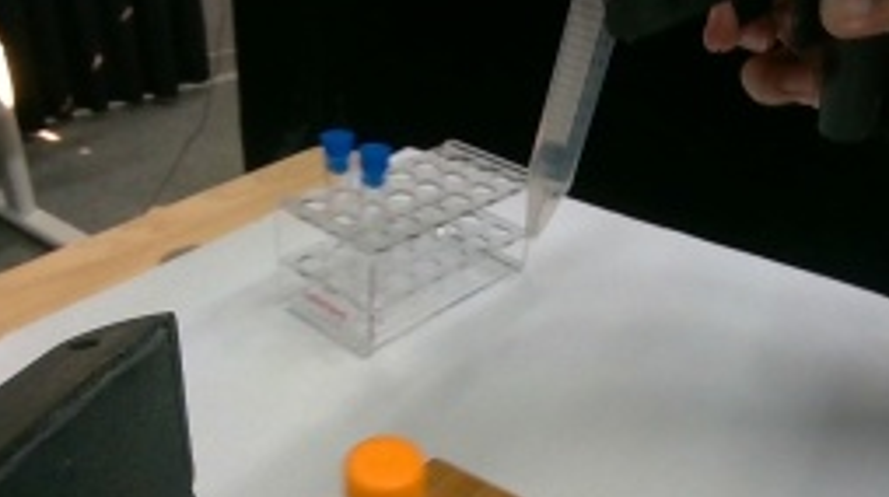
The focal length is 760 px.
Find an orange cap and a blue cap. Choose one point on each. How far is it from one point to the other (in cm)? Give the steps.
Orange cap: pixel (386, 463), depth: about 19.4 cm
Blue cap: pixel (372, 152), depth: about 39.7 cm
Gap across the image: about 12.8 cm
Depth gap = 39.7 - 19.4 = 20.3 cm
Straight-line distance = sqrt(gap across the image^2 + depth gap^2) = sqrt(12.8^2 + 20.3^2) = 24.0 cm
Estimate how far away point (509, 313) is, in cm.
49.4
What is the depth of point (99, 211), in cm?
184.4
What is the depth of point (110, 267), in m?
0.53
